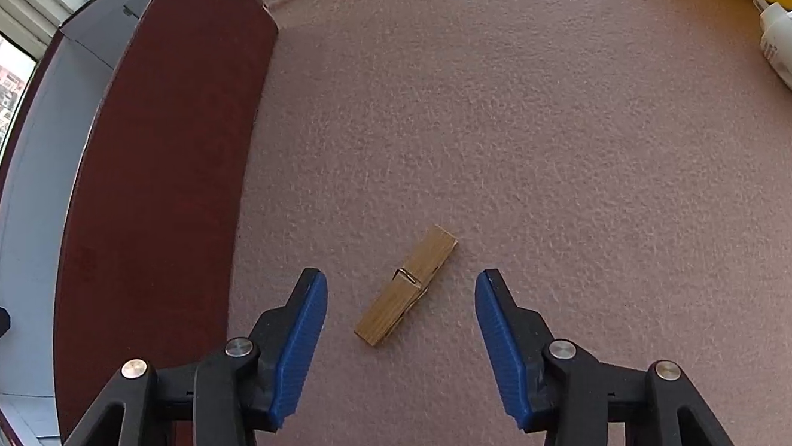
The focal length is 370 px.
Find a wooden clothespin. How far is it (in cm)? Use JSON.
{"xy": [409, 283], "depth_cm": 15.0}
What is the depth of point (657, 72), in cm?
16.5
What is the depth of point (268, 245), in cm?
18.5
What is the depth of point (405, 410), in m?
0.142
